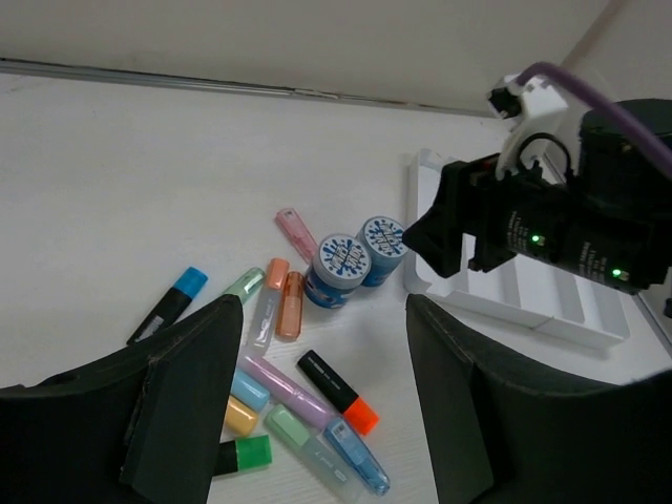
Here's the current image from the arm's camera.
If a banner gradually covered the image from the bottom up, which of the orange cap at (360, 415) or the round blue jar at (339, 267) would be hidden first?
The orange cap
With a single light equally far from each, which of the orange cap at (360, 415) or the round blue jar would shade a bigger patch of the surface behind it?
The round blue jar
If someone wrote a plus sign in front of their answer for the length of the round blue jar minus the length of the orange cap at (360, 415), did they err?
No
